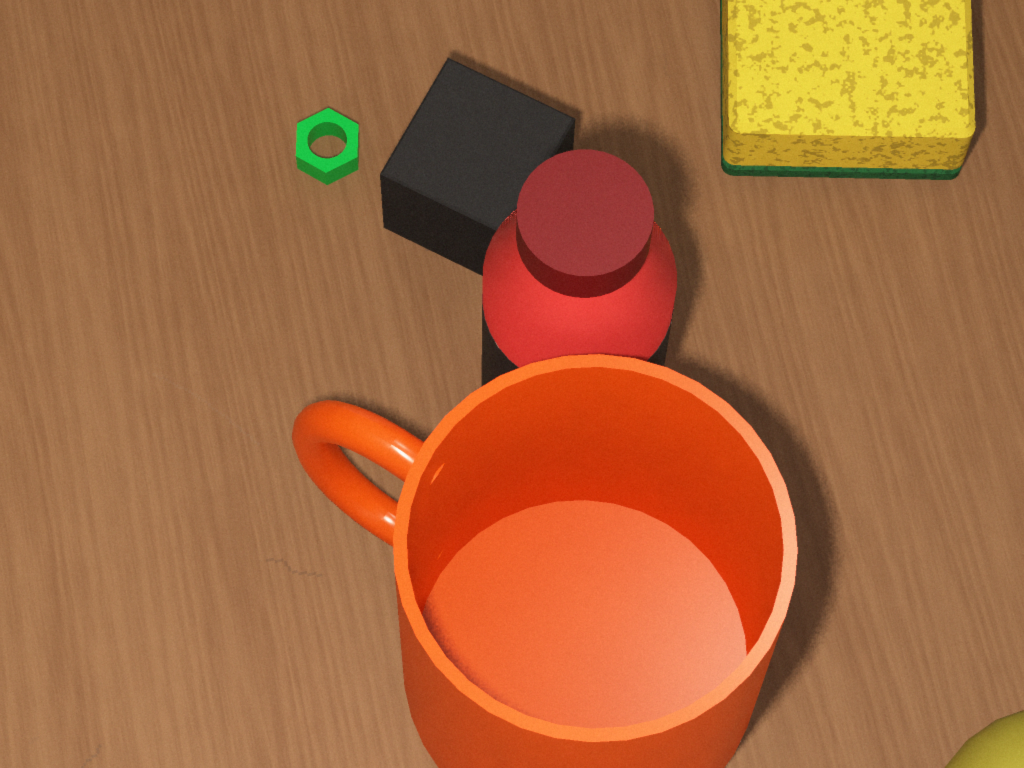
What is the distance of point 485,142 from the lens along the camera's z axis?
0.80 m

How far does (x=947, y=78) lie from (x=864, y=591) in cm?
13.3

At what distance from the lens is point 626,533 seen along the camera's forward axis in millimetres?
794

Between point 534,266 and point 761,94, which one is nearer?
point 534,266

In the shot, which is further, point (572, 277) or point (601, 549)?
point (601, 549)

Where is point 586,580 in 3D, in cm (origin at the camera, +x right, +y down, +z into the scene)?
(1.9, 4.9, 79.0)

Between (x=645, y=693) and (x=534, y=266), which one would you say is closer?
(x=534, y=266)

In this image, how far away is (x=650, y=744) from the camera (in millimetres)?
686

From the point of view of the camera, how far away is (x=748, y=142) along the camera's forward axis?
2.659 feet

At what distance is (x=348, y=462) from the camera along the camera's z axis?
0.76 metres

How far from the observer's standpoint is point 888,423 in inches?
31.86

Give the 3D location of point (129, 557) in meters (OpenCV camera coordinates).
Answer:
(-0.096, 0.044, 0.795)

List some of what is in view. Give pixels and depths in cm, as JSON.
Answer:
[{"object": "mug", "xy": [574, 564], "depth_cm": 79.1}, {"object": "nut", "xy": [319, 129], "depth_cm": 83.0}]

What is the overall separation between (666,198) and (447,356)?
2.84 inches

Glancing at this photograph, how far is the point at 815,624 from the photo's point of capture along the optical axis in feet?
2.60

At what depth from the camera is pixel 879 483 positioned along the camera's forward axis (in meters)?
0.80

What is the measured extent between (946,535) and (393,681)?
144 millimetres

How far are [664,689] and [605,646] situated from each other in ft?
0.06
